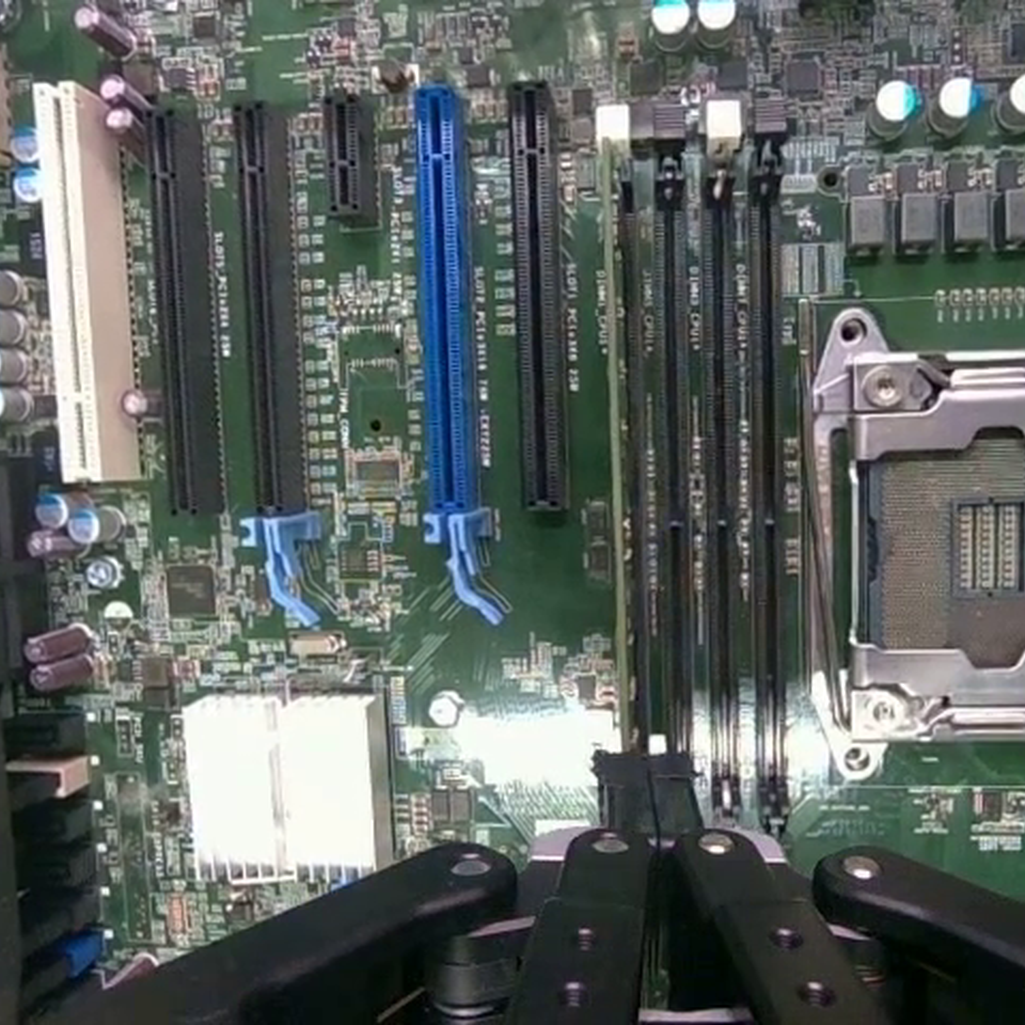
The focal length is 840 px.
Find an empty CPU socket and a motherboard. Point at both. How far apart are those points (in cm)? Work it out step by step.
Empty CPU socket: pixel (989, 543), depth ≈ 18.0 cm
Motherboard: pixel (357, 280), depth ≈ 19.1 cm
Difference across the image ≈ 15.1 cm
Depth difference = 19.1 − 18.0 = 1.1 cm
Distance = √(difference across the image² + depth difference²) = √(15.1² + 1.1²) = 15.1 cm
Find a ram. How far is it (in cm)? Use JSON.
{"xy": [622, 428], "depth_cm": 18.7}
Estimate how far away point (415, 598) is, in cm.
19.5
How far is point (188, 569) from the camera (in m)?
0.200
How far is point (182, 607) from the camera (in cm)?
20.1
